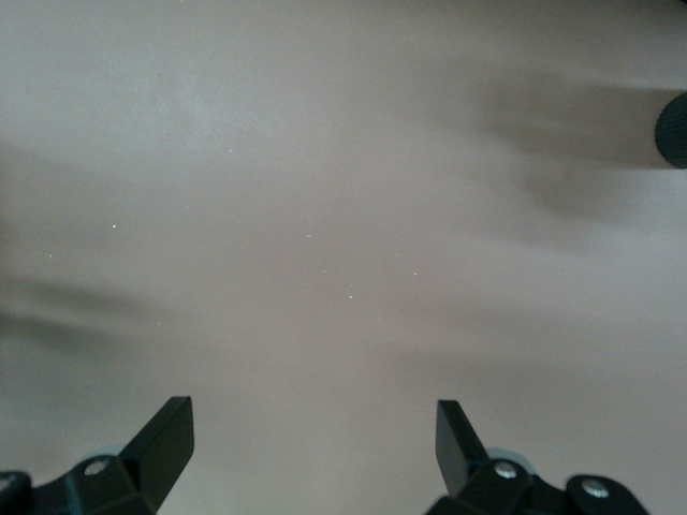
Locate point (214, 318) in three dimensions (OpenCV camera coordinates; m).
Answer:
(-0.184, 0.082, 0.579)

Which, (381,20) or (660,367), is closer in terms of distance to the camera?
(381,20)

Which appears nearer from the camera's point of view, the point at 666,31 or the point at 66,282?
the point at 666,31

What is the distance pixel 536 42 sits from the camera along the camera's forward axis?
0.508 metres

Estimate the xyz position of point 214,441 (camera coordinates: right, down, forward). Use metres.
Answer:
(-0.195, 0.270, 0.610)

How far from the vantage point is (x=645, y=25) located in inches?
19.73

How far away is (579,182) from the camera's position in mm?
533

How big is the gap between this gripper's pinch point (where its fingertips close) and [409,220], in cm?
41.1

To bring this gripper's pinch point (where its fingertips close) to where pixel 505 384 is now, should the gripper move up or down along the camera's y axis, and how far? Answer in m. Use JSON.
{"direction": "down", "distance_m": 0.116}

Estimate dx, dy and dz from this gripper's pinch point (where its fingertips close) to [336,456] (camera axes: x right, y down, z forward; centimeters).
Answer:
(-0.3, 23.0, 44.3)

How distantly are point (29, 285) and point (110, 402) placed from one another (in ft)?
0.663

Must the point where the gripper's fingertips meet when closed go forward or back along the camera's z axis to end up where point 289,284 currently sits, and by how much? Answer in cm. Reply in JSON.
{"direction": "forward", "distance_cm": 40.4}

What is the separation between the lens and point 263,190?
1.800 ft

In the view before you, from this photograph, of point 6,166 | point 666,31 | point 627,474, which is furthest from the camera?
point 627,474

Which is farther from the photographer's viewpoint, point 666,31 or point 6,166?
point 6,166

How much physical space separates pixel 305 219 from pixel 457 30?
30.3 centimetres

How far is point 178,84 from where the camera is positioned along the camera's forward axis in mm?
531

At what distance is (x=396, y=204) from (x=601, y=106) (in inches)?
11.15

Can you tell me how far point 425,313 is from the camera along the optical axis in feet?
1.861

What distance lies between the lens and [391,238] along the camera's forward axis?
0.553 metres

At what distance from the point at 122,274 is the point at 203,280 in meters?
0.114

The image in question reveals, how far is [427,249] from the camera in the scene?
553 mm

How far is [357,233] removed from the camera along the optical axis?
553mm

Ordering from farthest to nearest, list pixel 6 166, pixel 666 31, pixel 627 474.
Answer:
pixel 627 474 → pixel 6 166 → pixel 666 31

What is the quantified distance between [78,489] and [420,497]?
619 mm

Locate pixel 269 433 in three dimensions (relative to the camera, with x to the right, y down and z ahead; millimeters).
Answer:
(-111, 256, 605)

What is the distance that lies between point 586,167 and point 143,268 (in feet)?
1.985
